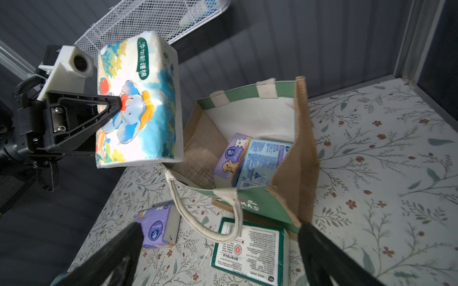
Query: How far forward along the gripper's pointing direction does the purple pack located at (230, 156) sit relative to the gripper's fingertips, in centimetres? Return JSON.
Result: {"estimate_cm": 27.2}
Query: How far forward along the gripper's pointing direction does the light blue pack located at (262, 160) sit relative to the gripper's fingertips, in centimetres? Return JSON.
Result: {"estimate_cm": 21.6}
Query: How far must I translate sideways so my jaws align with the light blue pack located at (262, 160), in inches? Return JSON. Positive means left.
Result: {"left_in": -3.2}
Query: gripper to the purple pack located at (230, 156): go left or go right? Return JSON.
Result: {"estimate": "right"}
